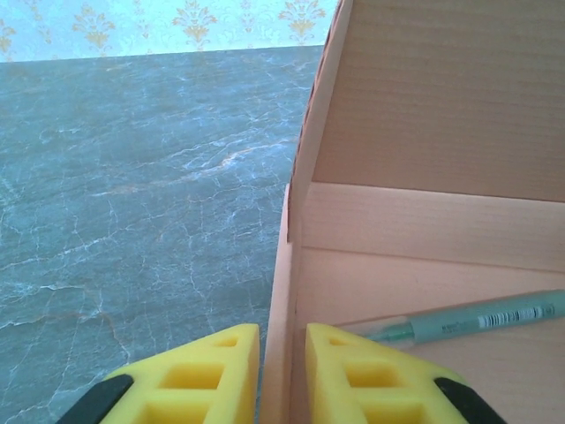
Point (x=470, y=295) vs the lid @ (x=441, y=88): is the first one farther from the camera? (yes/no)
Answer: yes
What is the distance between the camera and the grey-green pen @ (x=477, y=320)? A rough figure will do. Say it as you would aloud.
Answer: one hundred forty-three millimetres
closer to camera: point (x=40, y=394) or point (x=146, y=72)?
Answer: point (x=40, y=394)
Say which is nearer to the lens: point (x=71, y=286) or point (x=458, y=208).
Answer: point (x=458, y=208)
